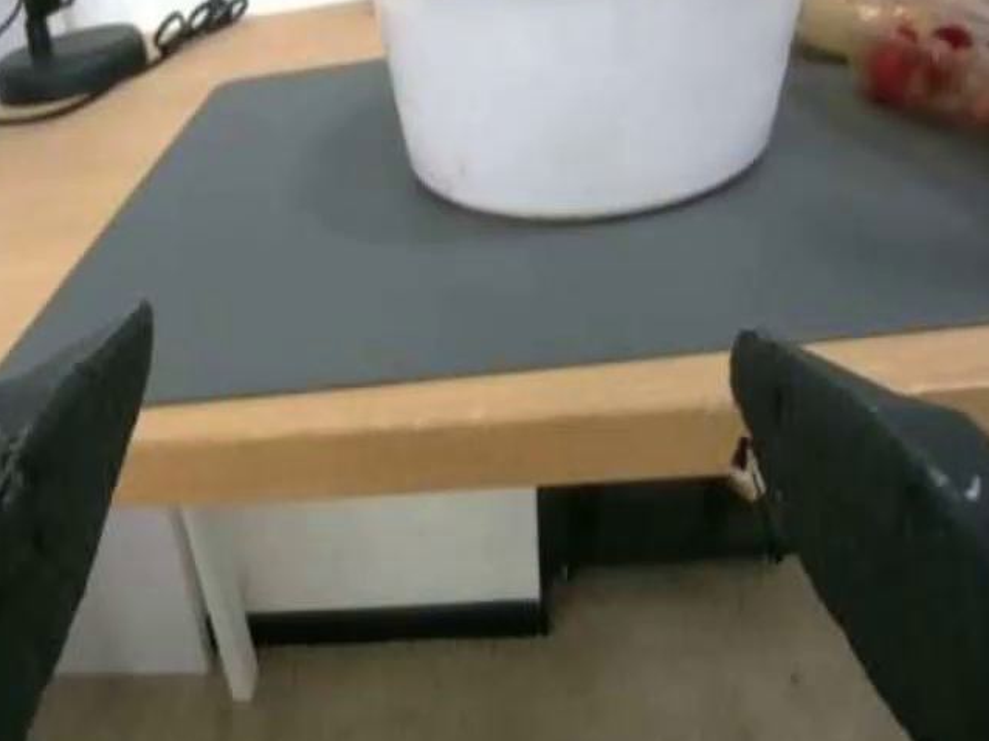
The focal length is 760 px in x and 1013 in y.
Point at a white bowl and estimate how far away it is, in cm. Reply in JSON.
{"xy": [591, 30], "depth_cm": 31.6}
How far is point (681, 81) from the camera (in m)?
0.327
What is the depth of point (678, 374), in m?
0.274
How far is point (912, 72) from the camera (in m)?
0.390
